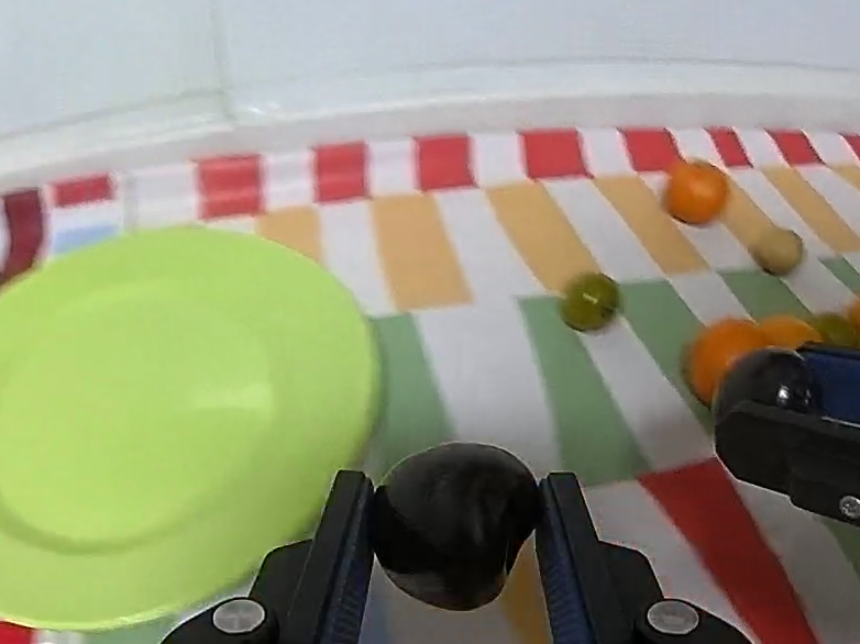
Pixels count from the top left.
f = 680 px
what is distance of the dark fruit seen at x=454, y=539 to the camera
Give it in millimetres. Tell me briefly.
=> The estimated depth of the dark fruit seen at x=454, y=539 from the camera is 102 millimetres.
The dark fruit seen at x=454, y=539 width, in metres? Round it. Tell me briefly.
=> The dark fruit seen at x=454, y=539 measures 0.03 metres across.
